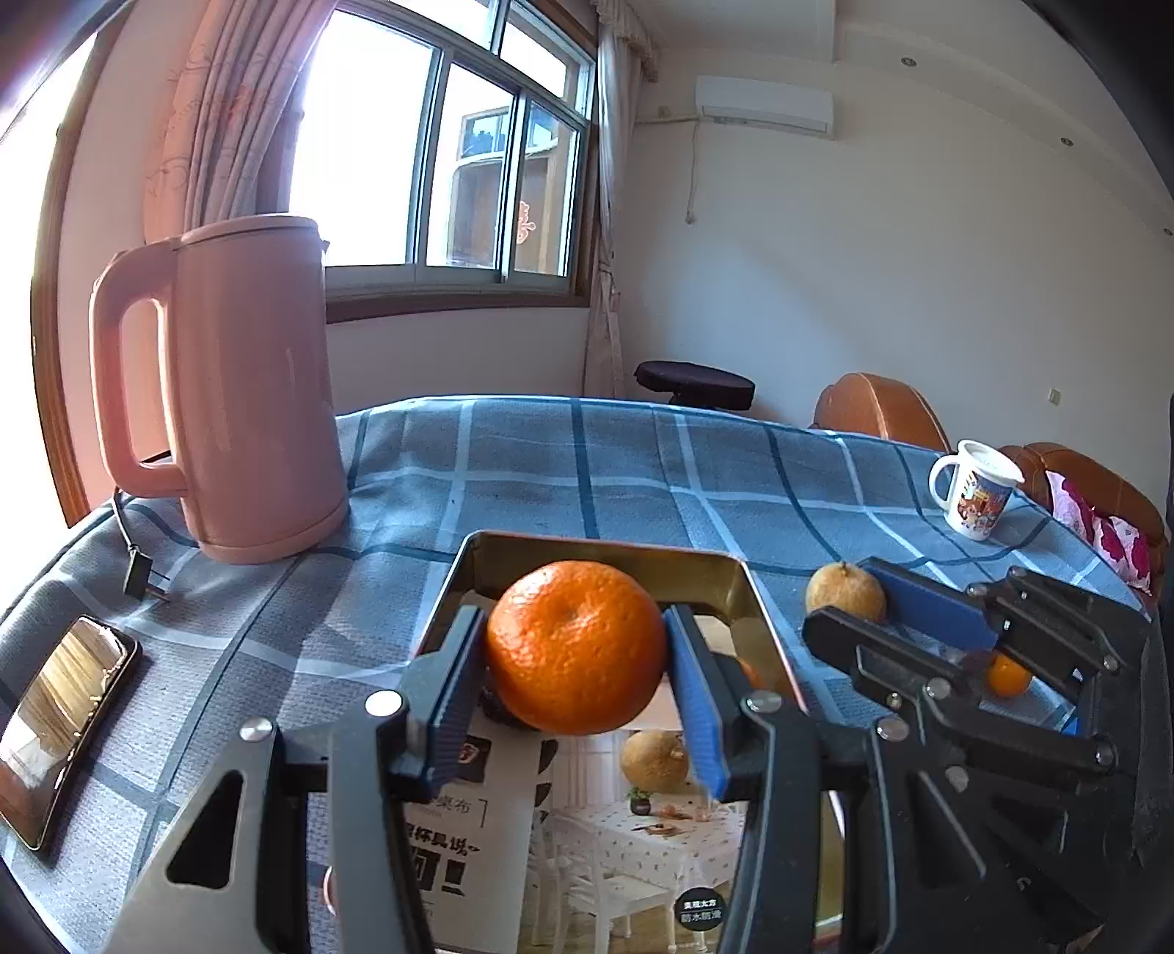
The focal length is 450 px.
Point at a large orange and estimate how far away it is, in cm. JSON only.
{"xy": [577, 643], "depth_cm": 9.8}
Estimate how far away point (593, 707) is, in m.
0.094
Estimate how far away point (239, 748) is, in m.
0.055
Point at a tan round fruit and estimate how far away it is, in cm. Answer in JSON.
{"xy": [841, 584], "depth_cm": 11.8}
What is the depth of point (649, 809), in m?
0.143
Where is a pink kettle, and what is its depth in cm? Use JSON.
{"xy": [254, 472], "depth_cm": 24.1}
